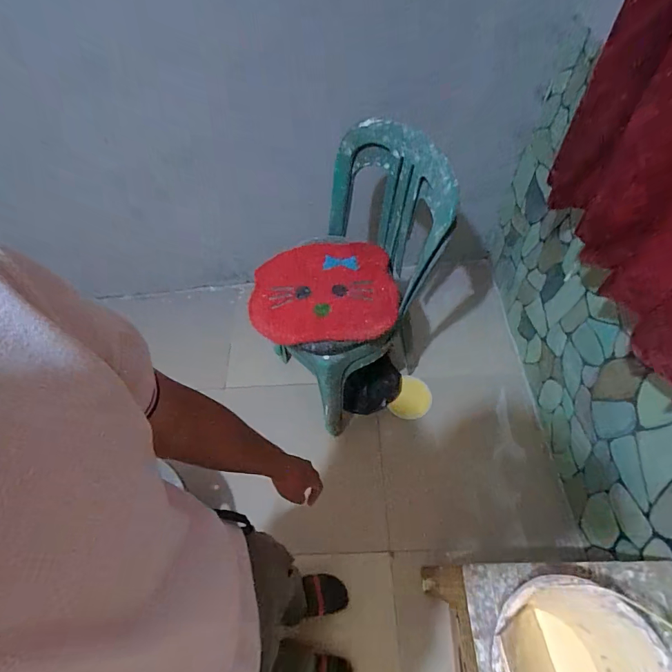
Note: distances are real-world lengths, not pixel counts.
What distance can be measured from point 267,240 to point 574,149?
38.88 inches

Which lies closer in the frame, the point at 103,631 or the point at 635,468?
the point at 103,631

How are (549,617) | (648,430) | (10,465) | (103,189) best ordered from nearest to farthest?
(10,465) → (549,617) → (648,430) → (103,189)

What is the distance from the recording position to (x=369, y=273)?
118.7cm

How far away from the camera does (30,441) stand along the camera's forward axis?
0.198 metres

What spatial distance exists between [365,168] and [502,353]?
98.1cm

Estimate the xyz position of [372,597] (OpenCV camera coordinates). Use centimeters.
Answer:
(11.2, 80.9, 123.8)

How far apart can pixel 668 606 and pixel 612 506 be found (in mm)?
328

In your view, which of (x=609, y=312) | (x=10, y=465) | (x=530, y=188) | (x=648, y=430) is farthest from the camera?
(x=530, y=188)

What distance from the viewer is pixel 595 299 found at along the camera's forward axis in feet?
3.833

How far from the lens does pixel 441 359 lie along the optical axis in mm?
1768

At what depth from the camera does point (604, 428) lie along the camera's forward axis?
1.131 m

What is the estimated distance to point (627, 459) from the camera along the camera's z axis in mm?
1052

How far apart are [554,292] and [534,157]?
51.0cm

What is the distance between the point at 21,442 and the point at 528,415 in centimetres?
162.4

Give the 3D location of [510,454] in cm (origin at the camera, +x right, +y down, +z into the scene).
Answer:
(65.7, 44.5, 150.6)

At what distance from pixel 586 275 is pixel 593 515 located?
0.721 m

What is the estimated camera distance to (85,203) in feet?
4.382

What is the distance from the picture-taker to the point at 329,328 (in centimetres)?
108.5

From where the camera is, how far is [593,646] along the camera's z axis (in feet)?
2.395

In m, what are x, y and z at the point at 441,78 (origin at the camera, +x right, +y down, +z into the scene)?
(0.235, -0.572, 0.890)

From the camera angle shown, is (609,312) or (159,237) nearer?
(609,312)

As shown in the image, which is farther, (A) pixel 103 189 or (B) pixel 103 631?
(A) pixel 103 189
